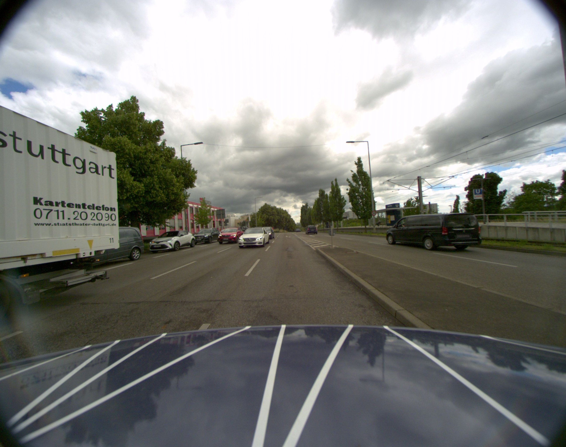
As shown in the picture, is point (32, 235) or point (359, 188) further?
point (359, 188)

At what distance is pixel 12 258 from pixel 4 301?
0.69 metres

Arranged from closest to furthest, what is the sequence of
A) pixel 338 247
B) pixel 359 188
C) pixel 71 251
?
pixel 71 251 → pixel 338 247 → pixel 359 188

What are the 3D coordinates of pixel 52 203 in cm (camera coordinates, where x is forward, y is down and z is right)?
(396, -44, -460)

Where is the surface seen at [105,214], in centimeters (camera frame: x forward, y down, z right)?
(506, -29, -454)

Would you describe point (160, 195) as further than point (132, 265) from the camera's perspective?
Yes

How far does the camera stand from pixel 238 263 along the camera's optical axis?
9.06 meters

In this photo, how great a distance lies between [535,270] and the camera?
241 inches

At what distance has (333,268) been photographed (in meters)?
7.15

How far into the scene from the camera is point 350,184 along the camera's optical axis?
28.0 meters

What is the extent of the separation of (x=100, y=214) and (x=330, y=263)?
7.14m

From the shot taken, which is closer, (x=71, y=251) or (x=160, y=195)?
(x=71, y=251)

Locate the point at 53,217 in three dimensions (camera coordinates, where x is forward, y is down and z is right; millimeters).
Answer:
(3971, -163, -4601)

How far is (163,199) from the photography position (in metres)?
14.6

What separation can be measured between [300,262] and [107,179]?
6.96m

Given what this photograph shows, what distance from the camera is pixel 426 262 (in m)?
7.87

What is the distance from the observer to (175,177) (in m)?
17.7

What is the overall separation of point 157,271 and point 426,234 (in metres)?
12.6

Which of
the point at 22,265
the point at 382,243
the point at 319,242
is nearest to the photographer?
the point at 22,265

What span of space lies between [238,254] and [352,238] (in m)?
12.7

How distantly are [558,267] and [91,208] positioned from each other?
13.5 metres

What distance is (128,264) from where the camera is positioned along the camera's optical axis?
10.2 metres

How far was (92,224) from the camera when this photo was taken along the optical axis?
473 cm
